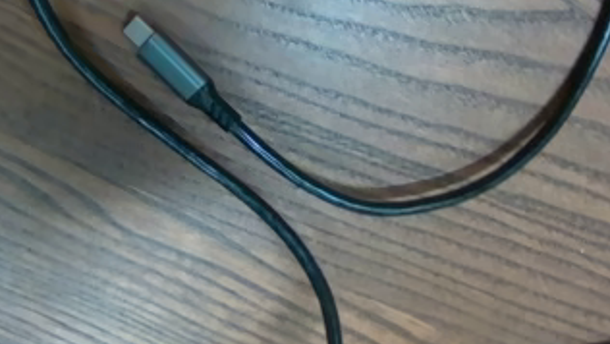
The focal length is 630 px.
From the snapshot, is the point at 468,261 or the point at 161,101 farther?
the point at 468,261

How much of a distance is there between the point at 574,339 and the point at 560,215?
5.9 centimetres

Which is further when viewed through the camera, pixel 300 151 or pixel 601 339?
pixel 601 339

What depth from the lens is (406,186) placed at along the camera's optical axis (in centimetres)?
22.4

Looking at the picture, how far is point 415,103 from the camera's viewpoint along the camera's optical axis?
21.3 cm

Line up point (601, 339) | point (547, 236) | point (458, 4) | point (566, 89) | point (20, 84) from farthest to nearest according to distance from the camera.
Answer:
point (601, 339), point (547, 236), point (566, 89), point (458, 4), point (20, 84)

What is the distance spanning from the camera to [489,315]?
0.832ft

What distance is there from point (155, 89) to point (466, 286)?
5.43 inches

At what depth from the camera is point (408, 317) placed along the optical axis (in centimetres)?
24.5

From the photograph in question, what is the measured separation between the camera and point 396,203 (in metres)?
0.224

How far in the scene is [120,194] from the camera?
199 mm

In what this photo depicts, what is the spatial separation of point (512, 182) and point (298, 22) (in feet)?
0.322

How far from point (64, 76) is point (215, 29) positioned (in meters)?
0.048

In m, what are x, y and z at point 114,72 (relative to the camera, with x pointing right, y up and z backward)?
(-0.058, 0.030, -0.185)

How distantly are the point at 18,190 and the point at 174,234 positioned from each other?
0.053 meters

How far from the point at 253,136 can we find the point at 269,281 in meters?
0.056

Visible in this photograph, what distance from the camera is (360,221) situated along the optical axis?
0.224 metres

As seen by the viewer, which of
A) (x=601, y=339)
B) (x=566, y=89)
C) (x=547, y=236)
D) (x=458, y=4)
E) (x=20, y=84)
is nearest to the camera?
(x=20, y=84)

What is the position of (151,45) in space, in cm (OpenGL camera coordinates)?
(-4.6, 3.7, -18.2)

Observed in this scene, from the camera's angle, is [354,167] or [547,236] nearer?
[354,167]

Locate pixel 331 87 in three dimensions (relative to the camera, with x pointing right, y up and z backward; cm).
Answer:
(0.8, 2.7, -20.4)

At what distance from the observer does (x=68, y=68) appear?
18.1 centimetres

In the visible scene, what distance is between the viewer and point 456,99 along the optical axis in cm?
21.6
